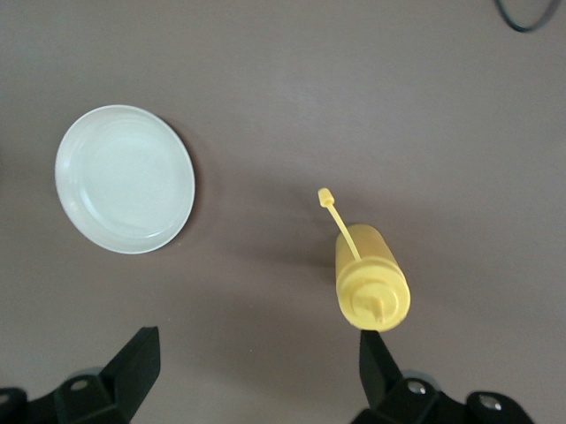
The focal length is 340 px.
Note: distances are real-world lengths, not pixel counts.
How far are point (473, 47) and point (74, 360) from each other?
0.724 metres

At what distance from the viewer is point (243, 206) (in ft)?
1.518

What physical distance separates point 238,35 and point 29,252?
450 mm

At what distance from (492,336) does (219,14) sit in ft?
1.796

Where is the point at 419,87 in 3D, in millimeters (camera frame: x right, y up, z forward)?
(161, 152, 408)

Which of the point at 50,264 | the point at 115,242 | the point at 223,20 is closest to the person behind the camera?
the point at 223,20

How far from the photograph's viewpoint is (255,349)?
50.2 cm

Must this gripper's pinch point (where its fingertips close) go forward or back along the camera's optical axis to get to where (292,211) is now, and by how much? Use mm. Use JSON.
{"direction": "forward", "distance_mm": 291}

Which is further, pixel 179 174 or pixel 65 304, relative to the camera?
pixel 65 304

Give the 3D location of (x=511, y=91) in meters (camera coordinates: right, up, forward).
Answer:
(0.264, 0.143, 0.396)

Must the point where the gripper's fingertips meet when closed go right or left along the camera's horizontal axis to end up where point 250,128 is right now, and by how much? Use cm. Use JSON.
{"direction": "left", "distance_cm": 3.4}

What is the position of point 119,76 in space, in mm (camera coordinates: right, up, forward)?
(-221, 183, 453)

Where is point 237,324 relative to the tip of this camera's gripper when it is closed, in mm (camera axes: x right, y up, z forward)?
(-59, -103, 334)

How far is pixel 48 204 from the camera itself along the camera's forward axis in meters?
0.503

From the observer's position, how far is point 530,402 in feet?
1.515

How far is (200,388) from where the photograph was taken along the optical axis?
528 mm

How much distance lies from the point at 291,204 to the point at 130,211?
0.228 metres

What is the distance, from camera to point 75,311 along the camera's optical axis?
1.746ft

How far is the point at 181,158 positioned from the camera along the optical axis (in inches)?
17.58

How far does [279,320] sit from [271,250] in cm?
10.4

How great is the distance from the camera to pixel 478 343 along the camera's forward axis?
1.496ft

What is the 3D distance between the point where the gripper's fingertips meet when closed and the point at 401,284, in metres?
0.168

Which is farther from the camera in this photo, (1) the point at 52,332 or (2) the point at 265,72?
(1) the point at 52,332

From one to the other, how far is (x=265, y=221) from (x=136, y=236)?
0.612 feet

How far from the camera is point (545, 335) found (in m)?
0.442

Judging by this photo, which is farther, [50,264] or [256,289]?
[50,264]

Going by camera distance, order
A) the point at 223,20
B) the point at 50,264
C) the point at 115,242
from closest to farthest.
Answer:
the point at 223,20, the point at 115,242, the point at 50,264
